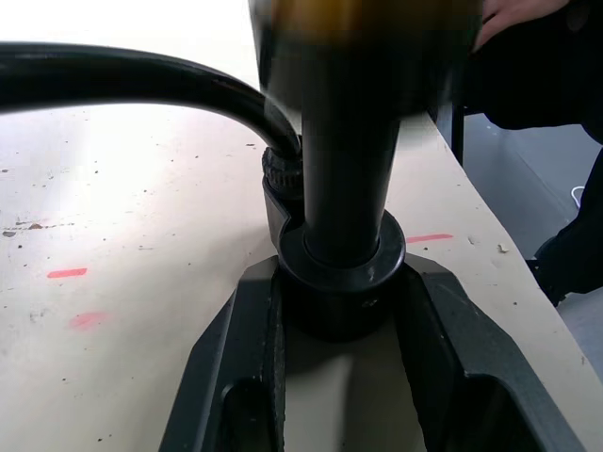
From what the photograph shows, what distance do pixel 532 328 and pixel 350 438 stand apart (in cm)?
5.1

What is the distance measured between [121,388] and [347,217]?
0.208 feet

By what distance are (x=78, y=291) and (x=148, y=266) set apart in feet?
0.063

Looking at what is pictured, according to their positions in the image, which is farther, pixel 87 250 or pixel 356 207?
pixel 87 250

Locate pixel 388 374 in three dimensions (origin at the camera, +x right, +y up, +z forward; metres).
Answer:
(0.019, -0.033, 0.084)

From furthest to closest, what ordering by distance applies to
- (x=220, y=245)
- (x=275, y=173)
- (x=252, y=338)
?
(x=220, y=245) → (x=275, y=173) → (x=252, y=338)

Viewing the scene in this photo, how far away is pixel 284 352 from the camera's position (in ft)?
0.260

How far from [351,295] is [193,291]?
0.046 meters

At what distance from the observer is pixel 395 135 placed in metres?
0.056

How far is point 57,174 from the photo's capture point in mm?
134

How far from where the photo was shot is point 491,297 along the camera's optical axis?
0.314 feet

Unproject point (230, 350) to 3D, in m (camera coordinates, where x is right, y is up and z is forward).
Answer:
(-0.012, -0.020, 0.062)

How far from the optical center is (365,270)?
7.6 cm

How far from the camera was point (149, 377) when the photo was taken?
0.084 m

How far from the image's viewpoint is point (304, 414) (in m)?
0.079

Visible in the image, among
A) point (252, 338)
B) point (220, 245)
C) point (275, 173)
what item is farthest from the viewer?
point (220, 245)

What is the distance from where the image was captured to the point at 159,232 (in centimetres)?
11.3

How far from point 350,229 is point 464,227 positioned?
5.8 cm

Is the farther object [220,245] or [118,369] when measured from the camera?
[220,245]

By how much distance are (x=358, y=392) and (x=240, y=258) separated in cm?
4.7

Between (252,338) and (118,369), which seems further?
(118,369)

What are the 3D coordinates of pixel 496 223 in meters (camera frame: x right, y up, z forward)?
(0.058, 0.001, 0.112)

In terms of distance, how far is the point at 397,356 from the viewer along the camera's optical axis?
0.087 m
